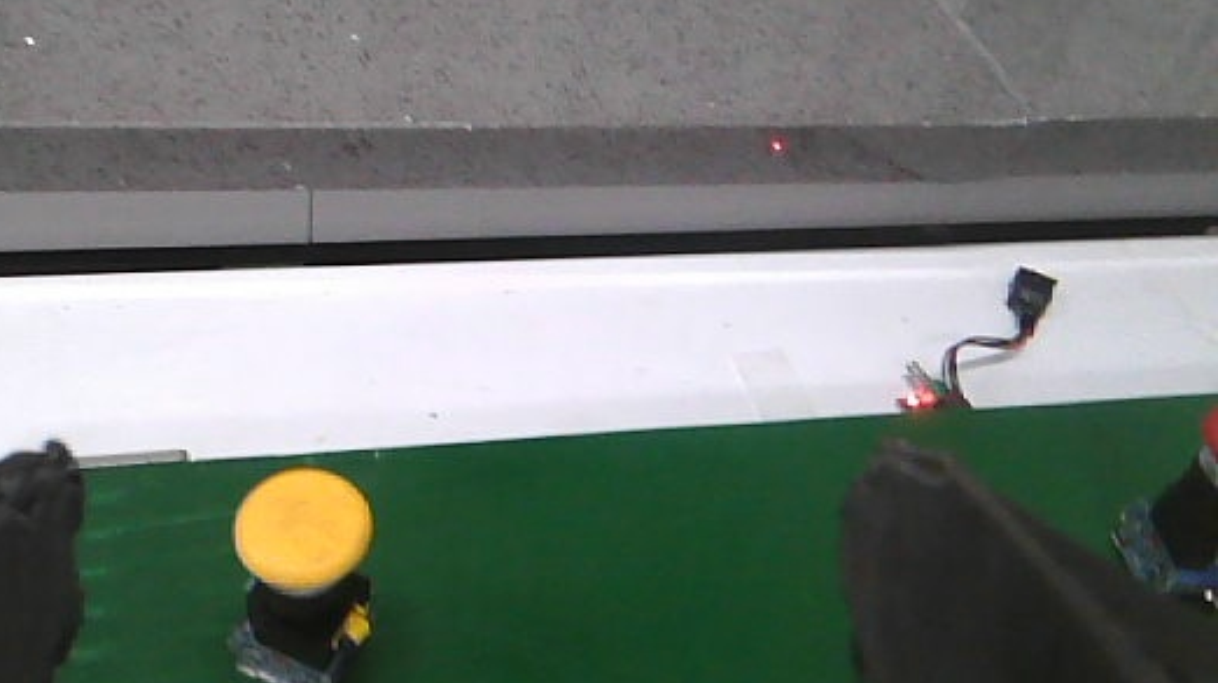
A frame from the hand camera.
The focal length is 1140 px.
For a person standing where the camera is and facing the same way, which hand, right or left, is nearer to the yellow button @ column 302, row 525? Left.
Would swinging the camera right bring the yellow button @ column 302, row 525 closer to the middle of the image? No.
